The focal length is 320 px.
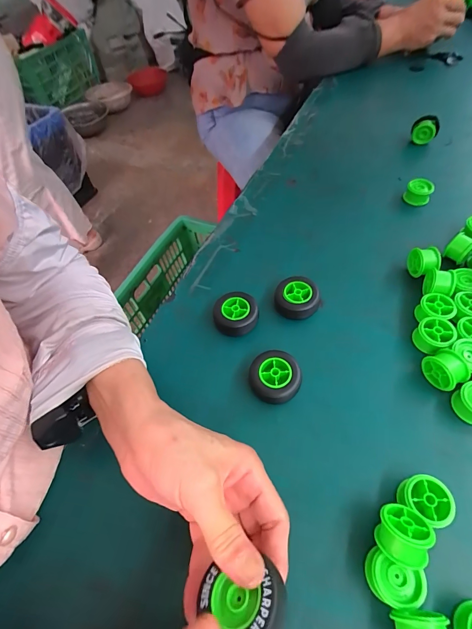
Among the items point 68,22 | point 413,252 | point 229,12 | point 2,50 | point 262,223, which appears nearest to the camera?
point 413,252

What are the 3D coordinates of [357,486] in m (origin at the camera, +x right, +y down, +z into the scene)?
(0.100, 0.142, 0.261)

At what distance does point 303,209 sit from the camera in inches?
19.39

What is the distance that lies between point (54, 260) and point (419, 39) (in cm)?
96.2

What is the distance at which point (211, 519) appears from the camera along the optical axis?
18.8 centimetres

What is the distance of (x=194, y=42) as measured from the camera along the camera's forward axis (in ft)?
2.873

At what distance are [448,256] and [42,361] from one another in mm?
455

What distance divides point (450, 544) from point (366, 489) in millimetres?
67

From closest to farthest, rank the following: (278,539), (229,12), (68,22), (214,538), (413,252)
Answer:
(214,538)
(278,539)
(413,252)
(229,12)
(68,22)

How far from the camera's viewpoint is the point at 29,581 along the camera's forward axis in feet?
0.776

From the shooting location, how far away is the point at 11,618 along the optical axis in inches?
8.70

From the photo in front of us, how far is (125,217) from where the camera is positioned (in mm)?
1820

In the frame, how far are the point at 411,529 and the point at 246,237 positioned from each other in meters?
0.370

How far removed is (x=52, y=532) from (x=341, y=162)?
0.639m

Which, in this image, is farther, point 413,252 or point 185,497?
point 413,252

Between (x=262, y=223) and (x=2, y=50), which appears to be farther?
(x=2, y=50)

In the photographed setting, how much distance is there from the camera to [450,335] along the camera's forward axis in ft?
1.012

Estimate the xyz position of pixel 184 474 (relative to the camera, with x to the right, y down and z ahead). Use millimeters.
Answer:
(-31, 98, 194)

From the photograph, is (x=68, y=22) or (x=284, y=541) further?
(x=68, y=22)

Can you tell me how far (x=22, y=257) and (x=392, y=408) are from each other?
360 millimetres

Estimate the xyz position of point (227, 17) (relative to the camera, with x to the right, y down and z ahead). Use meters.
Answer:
(-0.018, -0.642, 0.685)

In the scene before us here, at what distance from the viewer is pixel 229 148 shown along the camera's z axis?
2.923 ft

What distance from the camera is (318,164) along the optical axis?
0.552m
